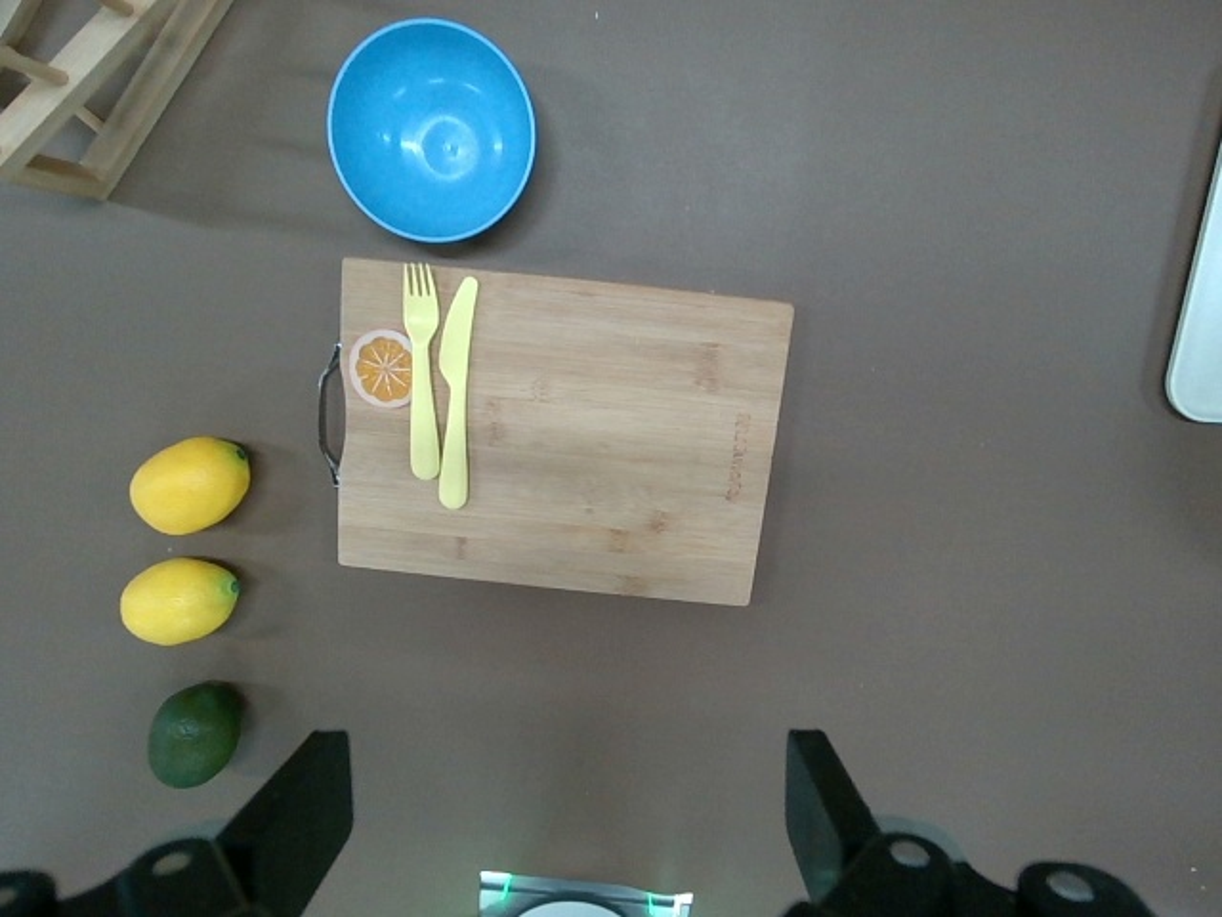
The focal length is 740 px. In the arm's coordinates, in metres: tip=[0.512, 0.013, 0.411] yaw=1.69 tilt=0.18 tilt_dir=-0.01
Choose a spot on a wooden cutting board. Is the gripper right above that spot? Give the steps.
Wooden cutting board: at (625, 402)
Going straight down, the gripper lands at: (616, 406)
Gap right in the image: about 0.006 m
Gap up in the image: about 0.003 m
Image right, in the arm's axes = (cos(yaw), sin(yaw)) = (cos(1.69), sin(1.69)) = (-0.119, 0.993)
Image up, in the arm's axes = (-sin(yaw), cos(yaw)) = (-0.993, -0.119)
Move = gap right * image right + gap up * image up = 0.006 * (-0.119, 0.993) + 0.003 * (-0.993, -0.119) = (-0.004, 0.006) m
Target = tip + move = (0.512, 0.013) + (-0.004, 0.006) = (0.508, 0.019) m
Length of the move = sqrt((-0.004)^2 + 0.006^2) = 0.007 m
Lined up (within 0.02 m)? 0.007 < 0.02, so yes
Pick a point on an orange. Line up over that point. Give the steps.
Orange: at (379, 362)
Going straight down, the gripper lands at: (616, 406)
Gap right in the image: about -0.172 m
Gap up in the image: about 0.037 m
Image right, in the arm's axes = (cos(yaw), sin(yaw)) = (cos(1.69), sin(1.69)) = (-0.119, 0.993)
Image up, in the arm's axes = (-sin(yaw), cos(yaw)) = (-0.993, -0.119)
Move = gap right * image right + gap up * image up = -0.172 * (-0.119, 0.993) + 0.037 * (-0.993, -0.119) = (-0.016, -0.175) m
Target = tip + move = (0.512, 0.013) + (-0.016, -0.175) = (0.496, -0.162) m
Length of the move = sqrt((-0.016)^2 + (-0.175)^2) = 0.176 m
Lined up already (within 0.02 m)? 0.176 >= 0.02, so no
